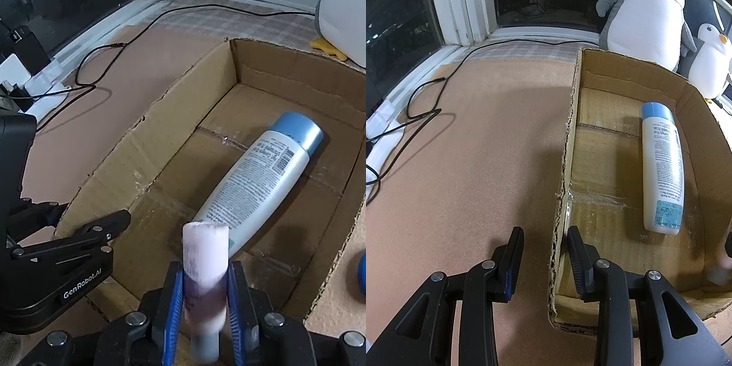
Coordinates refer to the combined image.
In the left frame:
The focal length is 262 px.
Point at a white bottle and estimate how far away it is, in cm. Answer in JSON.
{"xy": [258, 180], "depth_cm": 18.8}
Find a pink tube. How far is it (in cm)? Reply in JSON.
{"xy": [204, 264], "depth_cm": 11.0}
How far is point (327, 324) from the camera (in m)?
0.17
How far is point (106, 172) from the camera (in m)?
0.19
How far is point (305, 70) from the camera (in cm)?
21.5
